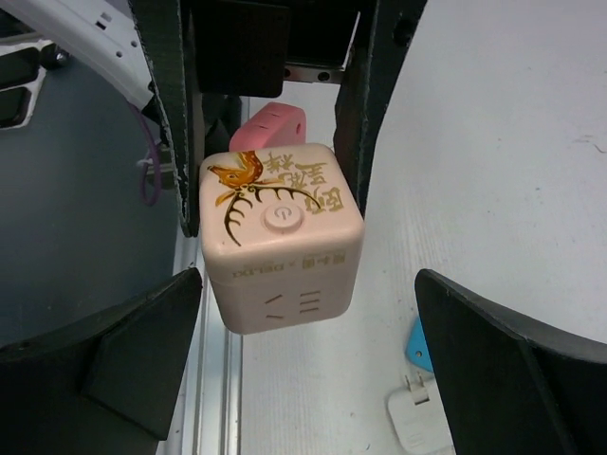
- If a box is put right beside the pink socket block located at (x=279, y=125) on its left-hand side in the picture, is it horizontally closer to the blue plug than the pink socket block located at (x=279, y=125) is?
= no
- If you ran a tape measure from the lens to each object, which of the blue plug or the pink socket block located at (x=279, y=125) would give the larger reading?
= the blue plug
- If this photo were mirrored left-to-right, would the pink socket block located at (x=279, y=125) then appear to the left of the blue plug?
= no
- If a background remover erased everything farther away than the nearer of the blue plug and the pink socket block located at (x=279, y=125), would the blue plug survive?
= no
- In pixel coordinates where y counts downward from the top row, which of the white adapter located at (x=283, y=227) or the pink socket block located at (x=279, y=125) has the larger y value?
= the white adapter
